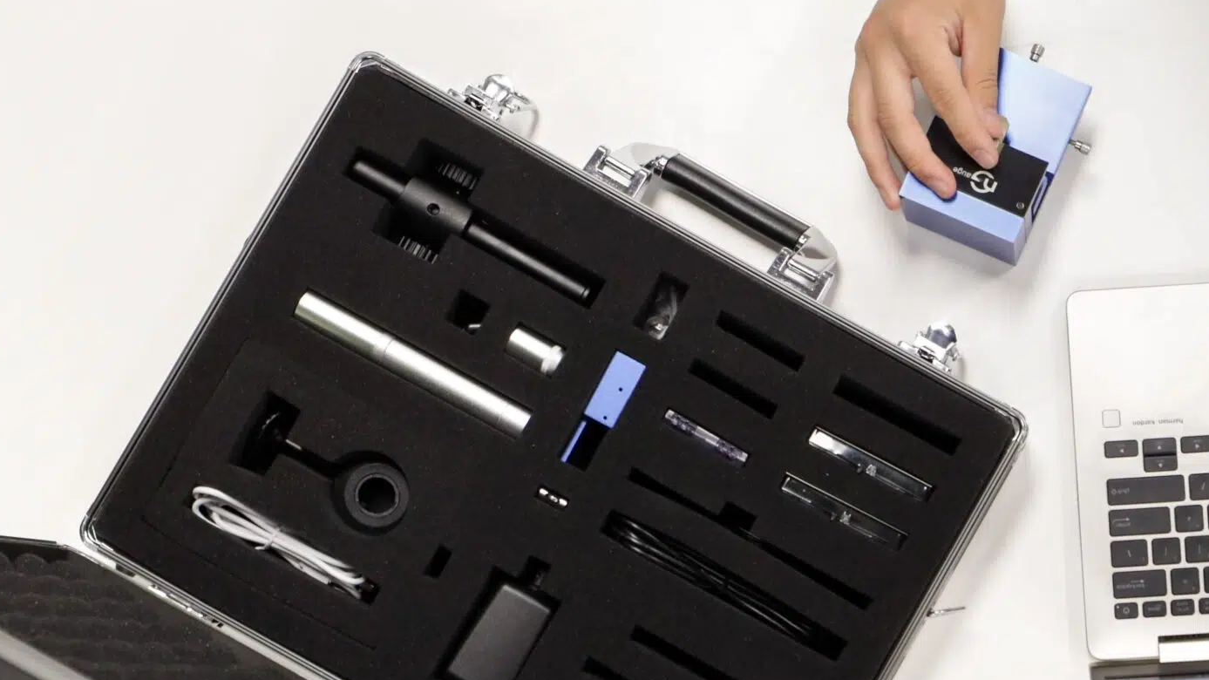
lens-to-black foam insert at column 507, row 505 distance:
41 inches
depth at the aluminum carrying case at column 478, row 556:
41 inches
